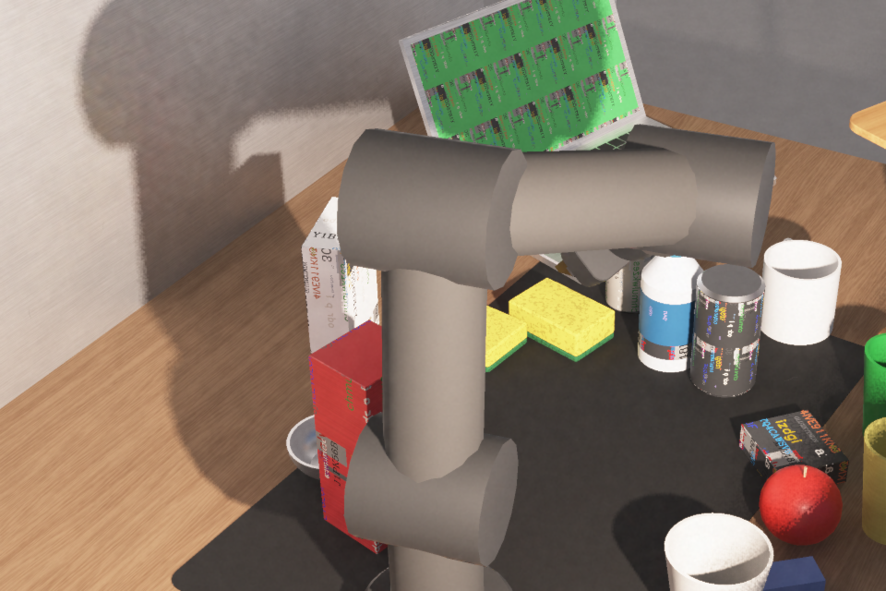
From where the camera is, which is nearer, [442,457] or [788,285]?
[442,457]

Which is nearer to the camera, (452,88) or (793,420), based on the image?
(793,420)

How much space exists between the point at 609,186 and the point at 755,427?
43.1 cm

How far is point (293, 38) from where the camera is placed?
71.72 inches

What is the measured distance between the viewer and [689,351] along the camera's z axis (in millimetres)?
1585

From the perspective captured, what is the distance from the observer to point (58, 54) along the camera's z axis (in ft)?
4.931

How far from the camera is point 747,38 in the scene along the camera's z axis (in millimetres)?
4386

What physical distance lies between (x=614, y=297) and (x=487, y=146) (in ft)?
2.077

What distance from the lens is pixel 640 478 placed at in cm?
145.7

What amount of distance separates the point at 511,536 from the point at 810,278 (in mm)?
488

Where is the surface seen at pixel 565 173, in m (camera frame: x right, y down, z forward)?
(0.088, -0.088, 1.119)

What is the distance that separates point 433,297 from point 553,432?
1.526 ft

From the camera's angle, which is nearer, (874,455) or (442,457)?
(442,457)

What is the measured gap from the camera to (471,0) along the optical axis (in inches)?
84.53

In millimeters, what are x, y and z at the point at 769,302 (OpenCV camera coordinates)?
(341, 7, 1621)

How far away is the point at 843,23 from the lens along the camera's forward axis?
14.604 ft

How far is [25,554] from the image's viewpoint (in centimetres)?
139.6
